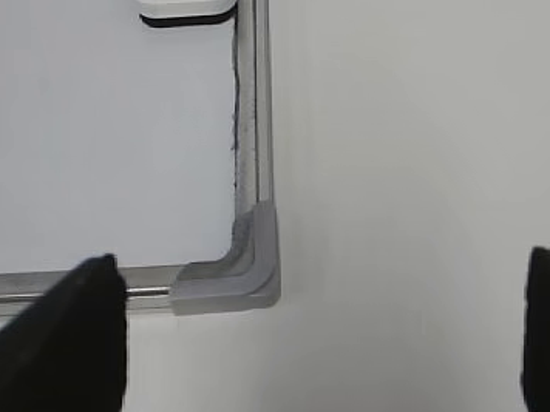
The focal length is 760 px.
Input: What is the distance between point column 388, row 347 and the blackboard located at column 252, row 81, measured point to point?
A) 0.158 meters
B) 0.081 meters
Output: A
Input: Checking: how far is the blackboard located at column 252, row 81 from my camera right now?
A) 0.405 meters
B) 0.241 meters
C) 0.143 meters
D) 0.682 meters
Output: A
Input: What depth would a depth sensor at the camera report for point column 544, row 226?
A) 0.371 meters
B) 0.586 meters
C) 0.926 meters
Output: A
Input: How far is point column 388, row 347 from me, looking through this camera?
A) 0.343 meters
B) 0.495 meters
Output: A
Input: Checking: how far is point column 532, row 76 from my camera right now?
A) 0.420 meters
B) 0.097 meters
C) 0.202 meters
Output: A
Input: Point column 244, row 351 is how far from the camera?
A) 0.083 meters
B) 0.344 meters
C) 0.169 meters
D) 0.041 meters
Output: B
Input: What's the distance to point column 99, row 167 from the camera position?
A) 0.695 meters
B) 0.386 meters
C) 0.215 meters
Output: B
